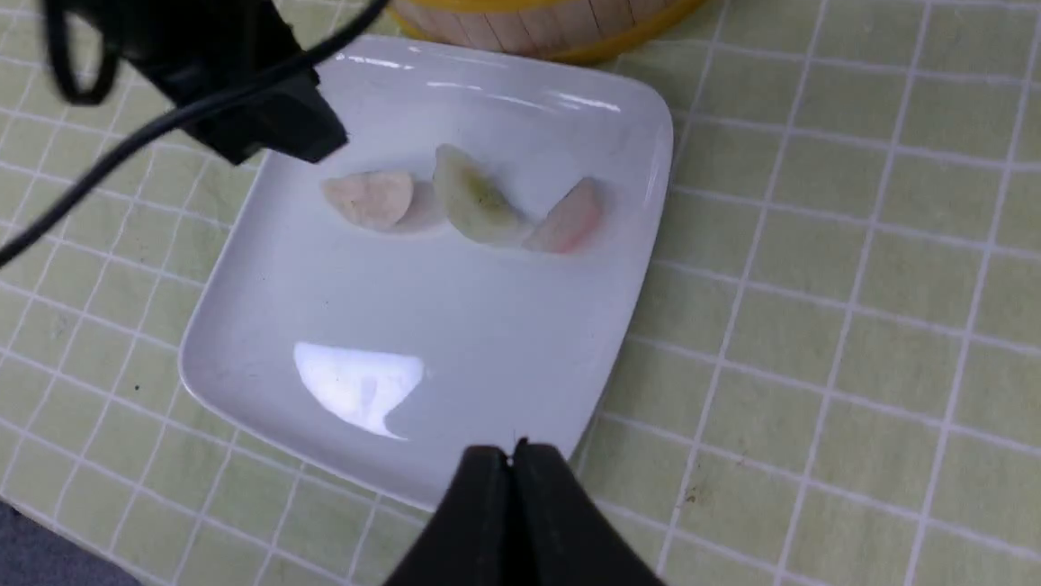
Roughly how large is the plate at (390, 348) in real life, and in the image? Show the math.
Physical size ≈ 24.0 cm
Opposite edges: (343, 475), (528, 59)
Size in the image = √((528 - 343)² + (475 - 59)²) = 455 px
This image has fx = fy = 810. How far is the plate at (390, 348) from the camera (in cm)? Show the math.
Distance from the camera = focal length × physical size / size in the image = 810 × 24.0 / 455 = 42.7 cm
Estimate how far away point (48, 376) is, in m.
0.512
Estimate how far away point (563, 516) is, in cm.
9.2
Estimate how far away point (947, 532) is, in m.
0.333
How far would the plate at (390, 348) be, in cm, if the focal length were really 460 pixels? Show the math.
Distance from the camera = focal length × physical size / size in the image = 460 × 24.0 / 455 = 24.3 cm
